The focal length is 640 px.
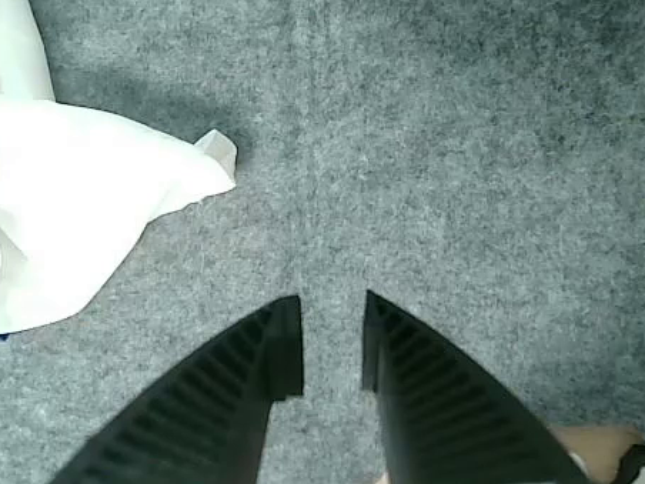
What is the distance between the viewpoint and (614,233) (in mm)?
214

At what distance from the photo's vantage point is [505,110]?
0.207m

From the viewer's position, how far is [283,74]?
211 mm

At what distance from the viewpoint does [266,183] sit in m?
0.222

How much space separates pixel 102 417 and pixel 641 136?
0.221m

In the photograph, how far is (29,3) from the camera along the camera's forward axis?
212 millimetres

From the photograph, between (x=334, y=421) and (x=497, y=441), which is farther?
(x=334, y=421)

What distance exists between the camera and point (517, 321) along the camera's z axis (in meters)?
0.225

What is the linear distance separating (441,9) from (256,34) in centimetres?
6.0

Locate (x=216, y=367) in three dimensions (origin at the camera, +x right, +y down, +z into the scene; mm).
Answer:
(-18, 21, 109)

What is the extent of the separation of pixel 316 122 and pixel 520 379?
11.6 cm

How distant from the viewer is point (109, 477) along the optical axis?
84 mm

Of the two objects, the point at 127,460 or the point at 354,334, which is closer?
the point at 127,460

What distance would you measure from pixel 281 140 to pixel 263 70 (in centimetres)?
2.4

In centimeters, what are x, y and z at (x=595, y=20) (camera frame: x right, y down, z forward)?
(8.5, -6.9, 19.6)

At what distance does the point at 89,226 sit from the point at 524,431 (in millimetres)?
166

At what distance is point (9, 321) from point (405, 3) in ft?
0.569

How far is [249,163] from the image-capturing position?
221 millimetres

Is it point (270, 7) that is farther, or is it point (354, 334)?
point (354, 334)

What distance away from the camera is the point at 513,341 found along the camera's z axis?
0.227 meters

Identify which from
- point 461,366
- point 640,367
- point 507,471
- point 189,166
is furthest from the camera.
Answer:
point 640,367

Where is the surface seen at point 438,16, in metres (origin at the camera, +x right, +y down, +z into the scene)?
(0.037, -0.071, 0.200)

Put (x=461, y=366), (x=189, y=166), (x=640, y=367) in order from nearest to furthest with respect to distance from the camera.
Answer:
(x=461, y=366)
(x=189, y=166)
(x=640, y=367)
